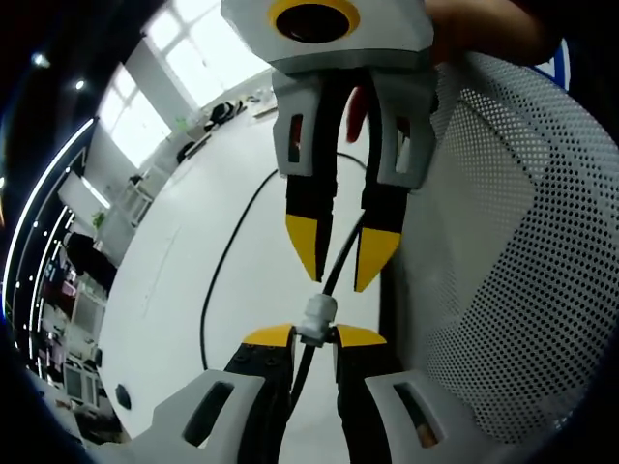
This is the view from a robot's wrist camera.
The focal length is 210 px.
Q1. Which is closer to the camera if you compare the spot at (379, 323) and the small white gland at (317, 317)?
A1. the small white gland at (317, 317)

